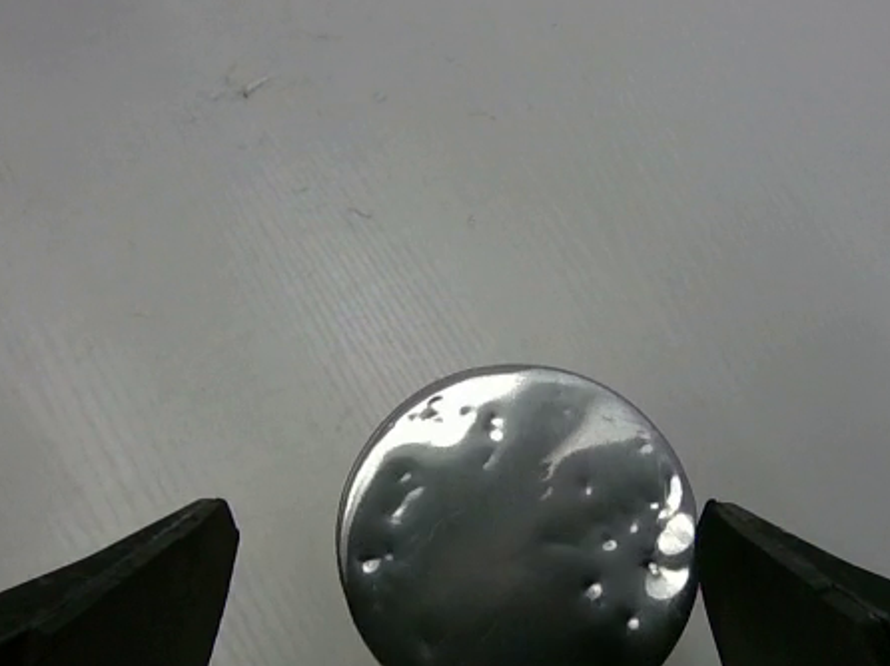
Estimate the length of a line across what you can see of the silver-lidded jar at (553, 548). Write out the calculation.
Actual size ≈ 5.6 cm
Edges: (338, 548), (693, 548)
Size in the image = 693 - 338 = 355 px
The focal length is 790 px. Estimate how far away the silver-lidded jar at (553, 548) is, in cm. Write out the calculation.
Distance = focal length × actual size / size in the image = 790 × 5.6 / 355 = 12.5 cm
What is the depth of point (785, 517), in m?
0.276
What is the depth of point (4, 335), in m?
0.268
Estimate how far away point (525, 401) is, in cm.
12.4
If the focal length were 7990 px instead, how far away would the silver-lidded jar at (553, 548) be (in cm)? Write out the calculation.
Distance = focal length × actual size / size in the image = 7990 × 5.6 / 355 = 126.0 cm
